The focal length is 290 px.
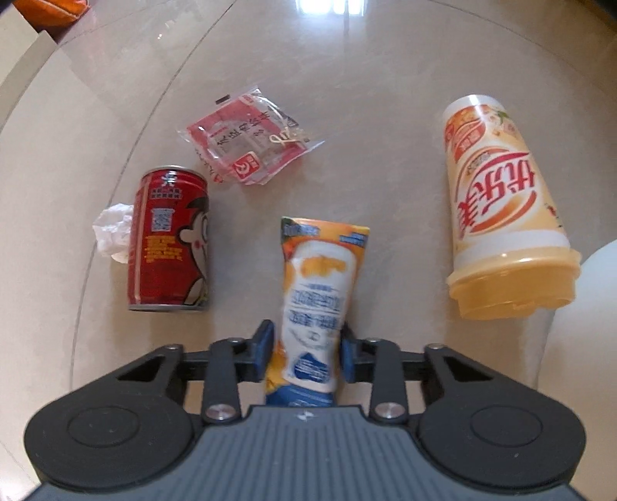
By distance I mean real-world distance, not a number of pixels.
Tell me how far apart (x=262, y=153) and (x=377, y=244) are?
97 mm

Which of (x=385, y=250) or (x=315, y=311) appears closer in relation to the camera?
(x=315, y=311)

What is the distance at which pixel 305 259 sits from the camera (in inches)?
4.79

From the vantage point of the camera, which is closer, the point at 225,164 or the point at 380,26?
the point at 225,164

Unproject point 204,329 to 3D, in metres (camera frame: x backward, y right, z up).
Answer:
(-0.176, -0.066, -0.046)

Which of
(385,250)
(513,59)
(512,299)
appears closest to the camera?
(512,299)

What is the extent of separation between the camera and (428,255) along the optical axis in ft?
0.577

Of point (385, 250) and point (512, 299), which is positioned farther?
point (385, 250)

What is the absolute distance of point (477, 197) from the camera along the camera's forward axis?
0.124m

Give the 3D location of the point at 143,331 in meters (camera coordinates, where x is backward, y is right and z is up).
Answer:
(-0.179, -0.116, -0.052)

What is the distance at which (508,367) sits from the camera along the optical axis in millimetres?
153

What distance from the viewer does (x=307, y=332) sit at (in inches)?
4.63

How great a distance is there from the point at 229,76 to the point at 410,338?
0.262 meters

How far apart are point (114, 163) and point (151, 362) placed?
216 millimetres

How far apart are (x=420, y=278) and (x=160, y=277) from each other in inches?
5.97

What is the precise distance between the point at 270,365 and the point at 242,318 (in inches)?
2.32

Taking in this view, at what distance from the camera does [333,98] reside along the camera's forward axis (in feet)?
0.682

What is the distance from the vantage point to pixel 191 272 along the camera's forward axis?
14.7 cm

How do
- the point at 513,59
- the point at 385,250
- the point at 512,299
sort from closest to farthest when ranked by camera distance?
the point at 512,299 → the point at 385,250 → the point at 513,59

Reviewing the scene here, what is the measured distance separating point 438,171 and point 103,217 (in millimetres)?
244

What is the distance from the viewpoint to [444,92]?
0.677ft

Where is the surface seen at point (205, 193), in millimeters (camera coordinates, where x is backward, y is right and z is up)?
(-168, -62, 41)

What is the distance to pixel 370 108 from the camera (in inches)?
8.02
